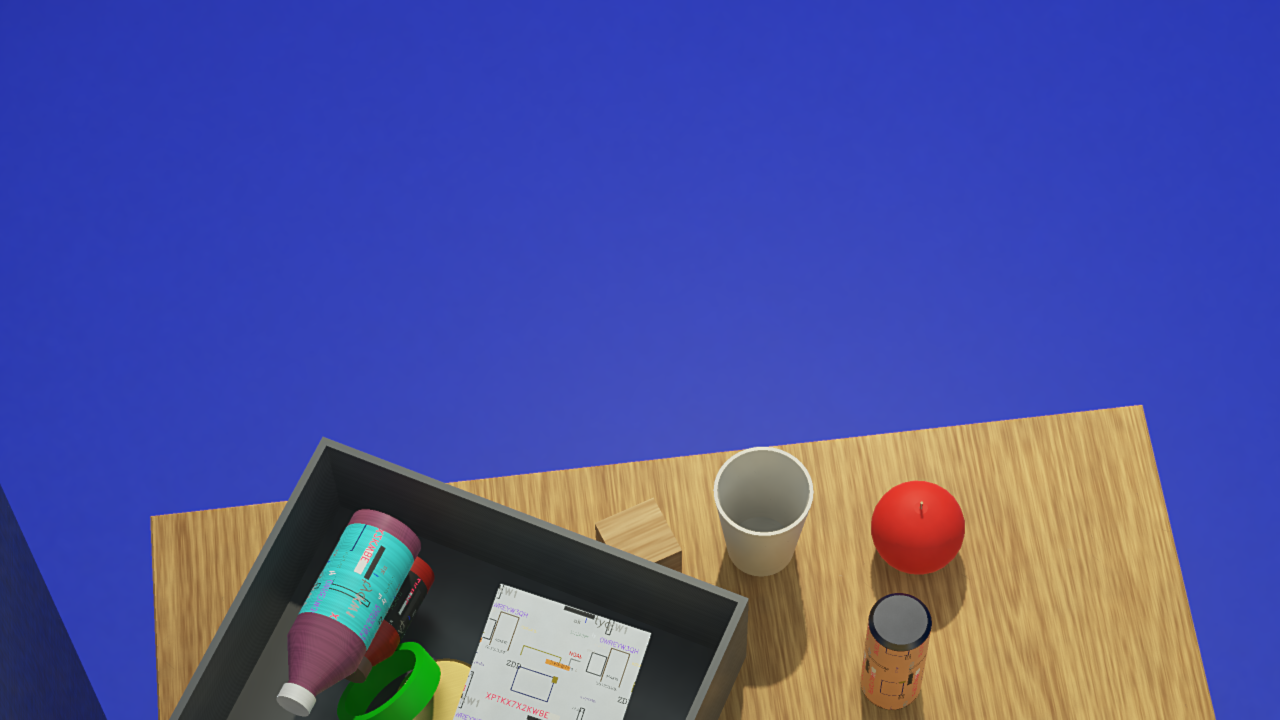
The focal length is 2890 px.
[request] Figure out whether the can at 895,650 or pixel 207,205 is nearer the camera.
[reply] The can at 895,650 is the nearer one.
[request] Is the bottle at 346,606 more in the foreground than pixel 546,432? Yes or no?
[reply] yes
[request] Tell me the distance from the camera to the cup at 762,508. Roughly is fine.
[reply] About 9 feet.
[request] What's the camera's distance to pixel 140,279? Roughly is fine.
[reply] Approximately 12 feet.
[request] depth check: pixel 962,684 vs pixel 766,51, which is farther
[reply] Pixel 766,51 lies farther out.
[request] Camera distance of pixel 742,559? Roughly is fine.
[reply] Approximately 8 feet.
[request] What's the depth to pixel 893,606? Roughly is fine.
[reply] Its depth is about 8 feet.
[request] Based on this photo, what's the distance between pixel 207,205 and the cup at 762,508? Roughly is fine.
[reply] approx 5 feet
